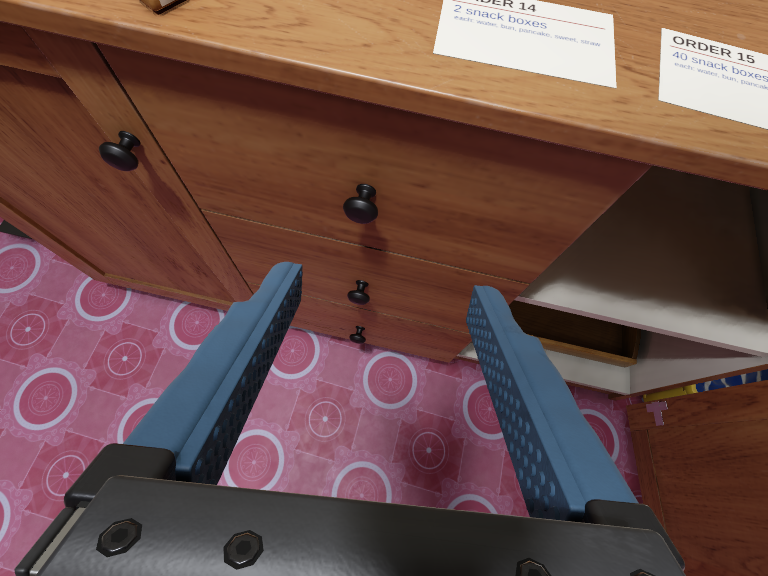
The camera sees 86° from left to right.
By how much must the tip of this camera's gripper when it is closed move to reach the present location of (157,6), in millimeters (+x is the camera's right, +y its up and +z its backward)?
(-151, 188, -103)

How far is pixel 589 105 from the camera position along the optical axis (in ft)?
0.895

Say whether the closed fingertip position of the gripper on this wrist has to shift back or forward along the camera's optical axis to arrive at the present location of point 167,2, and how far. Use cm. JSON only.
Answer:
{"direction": "forward", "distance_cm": 10.6}

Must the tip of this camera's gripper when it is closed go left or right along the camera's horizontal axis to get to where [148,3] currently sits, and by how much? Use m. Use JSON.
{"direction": "left", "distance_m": 0.156}

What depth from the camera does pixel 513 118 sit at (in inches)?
10.75

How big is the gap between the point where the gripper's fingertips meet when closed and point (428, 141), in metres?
0.200

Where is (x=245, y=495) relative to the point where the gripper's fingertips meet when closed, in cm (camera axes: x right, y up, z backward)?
(-2.0, -2.7, 11.1)

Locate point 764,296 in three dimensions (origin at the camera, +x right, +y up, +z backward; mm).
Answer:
(599, -13, -647)

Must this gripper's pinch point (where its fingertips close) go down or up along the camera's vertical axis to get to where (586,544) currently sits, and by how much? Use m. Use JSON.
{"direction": "down", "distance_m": 0.034}

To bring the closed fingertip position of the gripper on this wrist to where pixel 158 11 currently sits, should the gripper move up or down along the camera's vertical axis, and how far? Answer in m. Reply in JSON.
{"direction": "up", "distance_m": 0.188}

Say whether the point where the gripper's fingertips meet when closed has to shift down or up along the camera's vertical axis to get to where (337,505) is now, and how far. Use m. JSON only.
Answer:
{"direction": "down", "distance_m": 0.029}

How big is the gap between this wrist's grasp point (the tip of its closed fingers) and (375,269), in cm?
40.0

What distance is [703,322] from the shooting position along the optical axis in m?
0.623

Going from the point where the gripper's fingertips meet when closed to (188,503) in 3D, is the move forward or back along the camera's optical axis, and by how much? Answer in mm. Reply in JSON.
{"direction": "back", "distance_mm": 113}

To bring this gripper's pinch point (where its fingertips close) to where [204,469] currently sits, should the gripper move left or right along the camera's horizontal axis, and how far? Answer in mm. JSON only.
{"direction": "left", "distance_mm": 36}

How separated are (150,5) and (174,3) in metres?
0.017

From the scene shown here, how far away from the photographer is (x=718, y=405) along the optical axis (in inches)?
27.24

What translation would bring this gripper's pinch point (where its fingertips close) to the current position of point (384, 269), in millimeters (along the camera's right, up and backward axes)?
(0, 27, -392)
